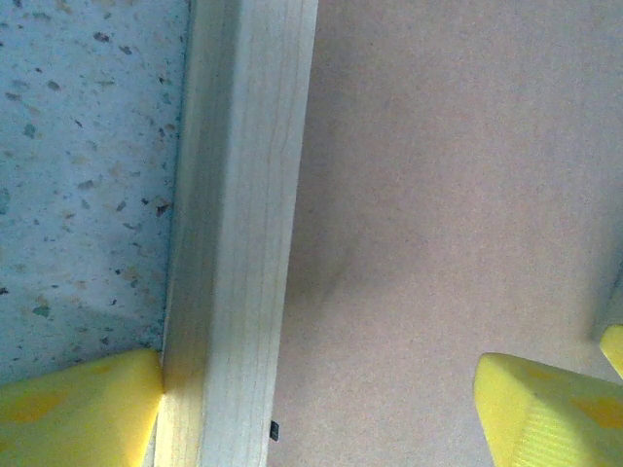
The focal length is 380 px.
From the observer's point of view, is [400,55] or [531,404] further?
[400,55]

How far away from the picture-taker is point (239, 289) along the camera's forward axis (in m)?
0.081

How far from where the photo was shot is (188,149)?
0.085 meters

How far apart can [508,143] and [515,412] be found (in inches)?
5.12

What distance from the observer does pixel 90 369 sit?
7.8cm

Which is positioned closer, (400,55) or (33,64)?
(33,64)

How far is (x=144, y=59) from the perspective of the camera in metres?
0.082

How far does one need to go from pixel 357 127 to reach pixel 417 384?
114 mm

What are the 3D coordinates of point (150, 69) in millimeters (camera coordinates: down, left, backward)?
(-36, 35, -83)

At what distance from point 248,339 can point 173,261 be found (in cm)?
2.6

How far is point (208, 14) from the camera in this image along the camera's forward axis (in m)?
0.080

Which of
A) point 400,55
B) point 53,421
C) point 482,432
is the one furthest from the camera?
point 482,432

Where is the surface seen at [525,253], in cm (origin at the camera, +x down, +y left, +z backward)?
(1.1, -11.1, -19.5)

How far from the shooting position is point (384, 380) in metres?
0.152

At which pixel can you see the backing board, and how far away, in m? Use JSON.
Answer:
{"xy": [438, 195], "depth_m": 0.149}

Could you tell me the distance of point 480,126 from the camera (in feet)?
0.511

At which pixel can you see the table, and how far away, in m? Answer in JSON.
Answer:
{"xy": [88, 146], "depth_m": 0.078}

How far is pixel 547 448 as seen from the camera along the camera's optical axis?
0.215 feet

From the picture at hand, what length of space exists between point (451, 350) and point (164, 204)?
14.5cm
